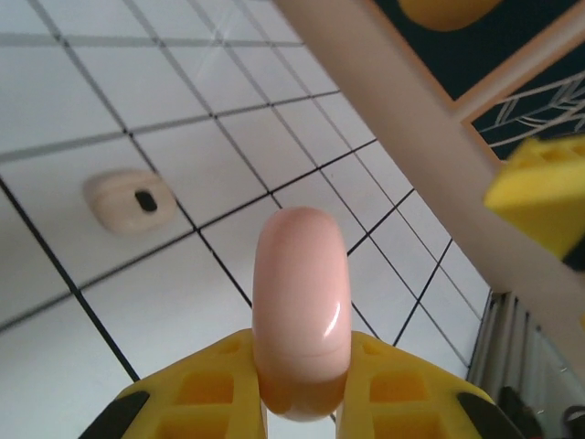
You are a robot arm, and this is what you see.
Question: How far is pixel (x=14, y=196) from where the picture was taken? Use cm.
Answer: Measured from the camera, pixel (x=14, y=196) is 22 cm away.

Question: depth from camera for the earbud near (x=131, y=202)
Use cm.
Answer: The z-distance from the camera to the earbud near (x=131, y=202) is 24 cm.

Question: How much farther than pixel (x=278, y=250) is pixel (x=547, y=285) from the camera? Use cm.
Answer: Along the optical axis, pixel (x=547, y=285) lies beyond pixel (x=278, y=250) by 51 cm.

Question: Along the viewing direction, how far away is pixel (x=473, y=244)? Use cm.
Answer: From the look of it, pixel (x=473, y=244) is 63 cm from the camera.

